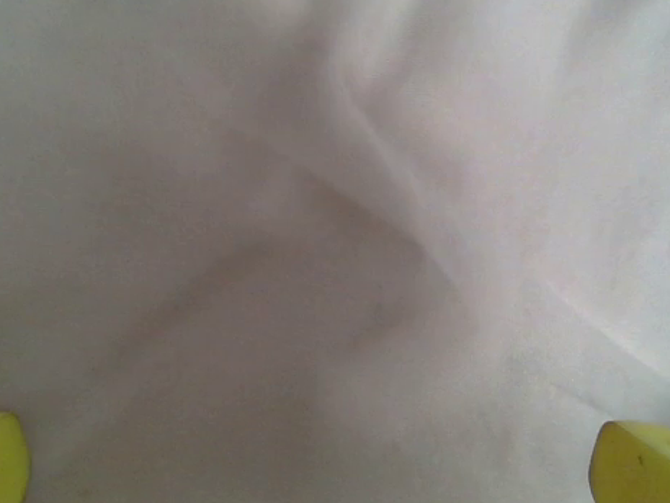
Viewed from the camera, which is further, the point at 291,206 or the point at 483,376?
the point at 483,376

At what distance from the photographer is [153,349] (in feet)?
0.382

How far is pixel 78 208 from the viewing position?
11.0cm

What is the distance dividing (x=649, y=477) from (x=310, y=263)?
0.261 feet

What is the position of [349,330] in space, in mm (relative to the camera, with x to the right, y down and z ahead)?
(3, 20, 142)

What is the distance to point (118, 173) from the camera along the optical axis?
0.115 m

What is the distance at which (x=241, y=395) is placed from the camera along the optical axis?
12.7 cm

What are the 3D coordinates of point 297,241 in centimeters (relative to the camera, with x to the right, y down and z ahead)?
(-0.9, -0.2, 13.5)

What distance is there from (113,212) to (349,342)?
0.211 ft

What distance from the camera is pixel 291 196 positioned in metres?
0.133

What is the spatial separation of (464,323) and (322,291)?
0.140 ft

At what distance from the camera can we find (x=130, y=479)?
0.368 ft

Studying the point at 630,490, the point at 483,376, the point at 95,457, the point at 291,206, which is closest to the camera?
the point at 630,490

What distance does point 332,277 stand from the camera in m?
0.140

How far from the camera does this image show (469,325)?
0.511 feet

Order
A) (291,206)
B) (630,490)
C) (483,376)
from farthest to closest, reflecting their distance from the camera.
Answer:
1. (483,376)
2. (291,206)
3. (630,490)

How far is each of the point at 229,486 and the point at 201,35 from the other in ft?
0.326

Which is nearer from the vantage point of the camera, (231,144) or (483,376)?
(231,144)

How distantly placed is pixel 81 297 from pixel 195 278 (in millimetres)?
24

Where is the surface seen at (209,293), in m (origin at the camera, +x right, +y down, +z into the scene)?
(-0.028, 0.009, 0.124)

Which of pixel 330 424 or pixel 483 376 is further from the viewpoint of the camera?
pixel 483 376

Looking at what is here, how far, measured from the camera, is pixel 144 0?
0.119 metres
